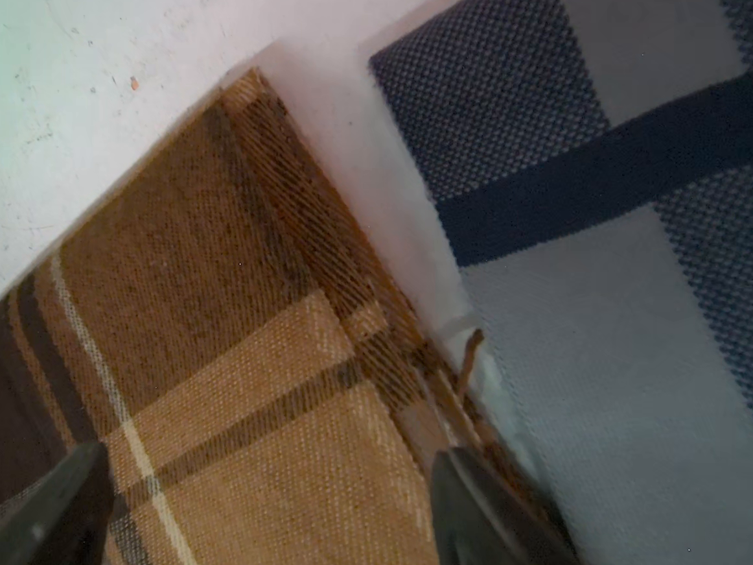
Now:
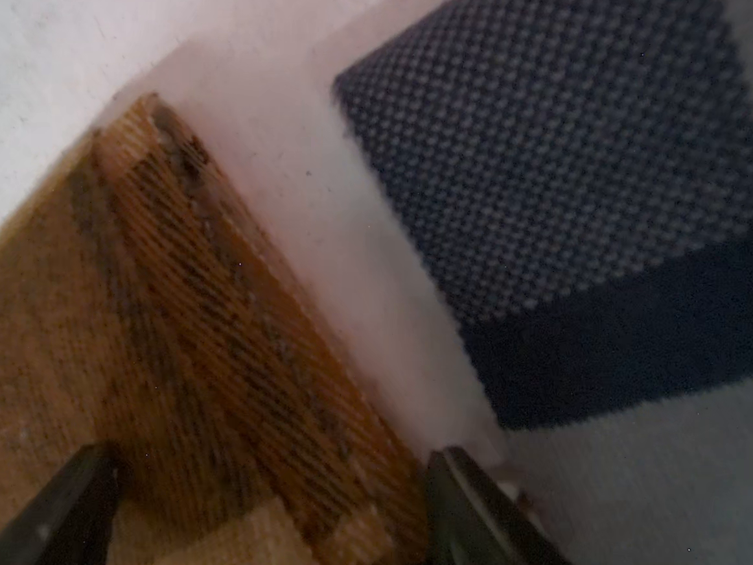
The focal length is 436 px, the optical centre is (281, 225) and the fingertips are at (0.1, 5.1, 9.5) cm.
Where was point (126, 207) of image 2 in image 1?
[241, 128]
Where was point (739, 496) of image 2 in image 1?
[590, 297]
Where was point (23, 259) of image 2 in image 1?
[173, 160]
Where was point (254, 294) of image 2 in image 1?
[314, 180]
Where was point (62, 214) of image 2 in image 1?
[200, 133]
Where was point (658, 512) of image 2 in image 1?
[544, 310]
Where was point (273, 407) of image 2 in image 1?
[321, 242]
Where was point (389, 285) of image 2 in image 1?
[397, 194]
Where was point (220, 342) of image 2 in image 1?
[293, 204]
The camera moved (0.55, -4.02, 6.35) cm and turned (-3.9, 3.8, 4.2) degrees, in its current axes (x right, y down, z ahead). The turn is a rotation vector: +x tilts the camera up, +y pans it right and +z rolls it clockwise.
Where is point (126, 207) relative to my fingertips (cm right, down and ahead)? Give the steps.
In image 1: (241, 128)
Lens distortion: small, but non-square pixels can throw off triangulation
Estimated depth: about 9.6 cm
Right of the camera = (x - centre x) * depth / focal length = (126 - 281) * 9.6 / 436 = -3.4 cm
Down from the camera = (y - centre y) * depth / focal length = (207 - 225) * 9.6 / 436 = -0.4 cm
From the fingertips = (right, down, depth) - fingertips = (-3.4, -0.4, 9.6) - (0.1, 5.1, 9.5) = (-3.5, -5.5, 0.1) cm
Between the fingers? no
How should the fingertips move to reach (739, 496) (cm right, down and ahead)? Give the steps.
In image 1: (590, 297)
Lens distortion: small
Without the rotation = (590, 297) rotated by (3.9, -3.8, -4.2) degrees = (550, 244)
Shift in y = 244 - 496 = -252 px
Pixels from centre = 244 - 225 = 19 px
Depth = (focal length * move down - pixels from centre * move ahead) / shift = (436 * (-4.02) - 19 * 6.35) / (-252) = (-1752.72 - 120.65) / (-252) = -1873.37 / (-252) = 7.4 cm
Right of the camera: about 7.8 cm
Down from the camera: about 4.3 cm
From the fingertips = (right, down, depth) - fingertips = (7.8, 4.3, 7.4) - (0.1, 5.1, 9.5) = (7.7, -0.8, -2.1) cm
Between the fingers? no
